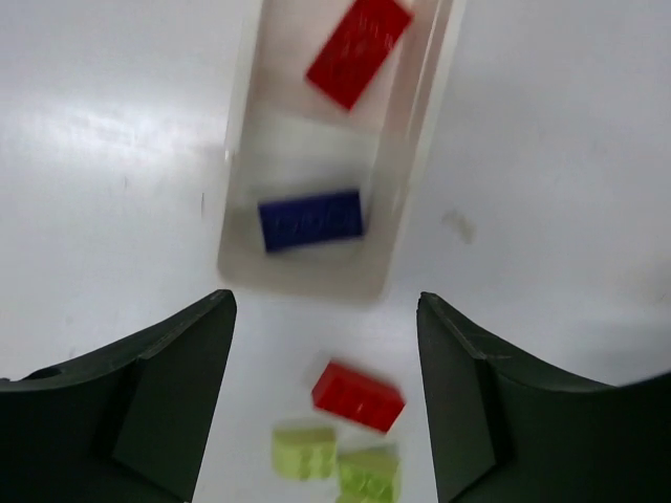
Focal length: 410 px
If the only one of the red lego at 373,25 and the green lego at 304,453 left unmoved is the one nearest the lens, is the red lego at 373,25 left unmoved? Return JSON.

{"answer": "yes"}

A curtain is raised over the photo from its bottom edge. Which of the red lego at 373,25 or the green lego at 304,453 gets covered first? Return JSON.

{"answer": "the green lego"}

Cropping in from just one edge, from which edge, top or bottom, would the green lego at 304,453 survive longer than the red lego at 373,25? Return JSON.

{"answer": "top"}

